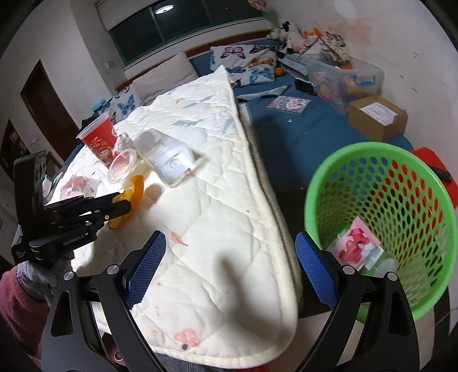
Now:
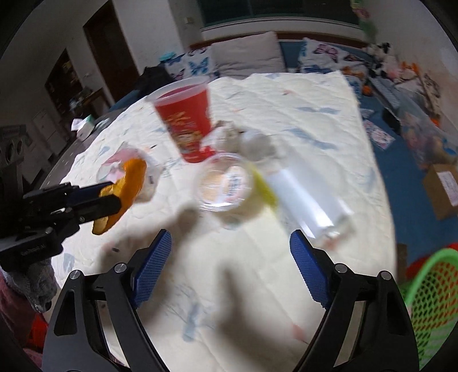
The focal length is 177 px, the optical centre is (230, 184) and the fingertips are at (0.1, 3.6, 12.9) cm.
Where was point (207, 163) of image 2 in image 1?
[116, 161]
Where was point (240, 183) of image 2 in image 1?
[131, 163]
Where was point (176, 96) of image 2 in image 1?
[91, 128]
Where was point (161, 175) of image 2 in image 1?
[98, 185]
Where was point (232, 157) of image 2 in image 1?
[127, 151]
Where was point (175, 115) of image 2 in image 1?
[93, 141]
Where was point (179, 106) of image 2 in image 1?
[94, 133]
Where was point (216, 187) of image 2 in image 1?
[122, 172]
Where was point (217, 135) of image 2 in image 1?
[117, 142]
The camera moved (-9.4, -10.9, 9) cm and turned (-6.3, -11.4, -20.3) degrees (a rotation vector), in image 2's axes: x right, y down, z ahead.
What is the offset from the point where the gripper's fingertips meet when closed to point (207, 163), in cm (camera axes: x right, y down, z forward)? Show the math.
Match in image 1: (116, 161)
Lens distortion: too large to triangulate
Estimated depth ≈ 20.3 cm
Right of the camera = (x − centre x) × depth / focal length = (207 − 230) × 20.3 / 177 = -2.6 cm
Down from the camera = (y − centre y) × depth / focal length = (163 − 184) × 20.3 / 177 = -2.4 cm
From the fingertips = (right, down, depth) − fingertips = (-2.6, -2.4, 20.3) − (0.1, 3.6, 12.9) = (-2.7, -6.0, 7.4) cm
Is that point where the fingertips would close? no
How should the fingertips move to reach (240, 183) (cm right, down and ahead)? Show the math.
Match in image 1: (131, 163)
Lens distortion: too large to triangulate
Estimated depth ≈ 18.2 cm
Right of the camera = (x − centre x) × depth / focal length = (240 − 230) × 18.2 / 177 = 1.0 cm
Down from the camera = (y − centre y) × depth / focal length = (183 − 184) × 18.2 / 177 = -0.1 cm
From the fingertips = (right, down, depth) − fingertips = (1.0, -0.1, 18.2) − (0.1, 3.6, 12.9) = (0.9, -3.7, 5.3) cm
Is that point where the fingertips would close? no
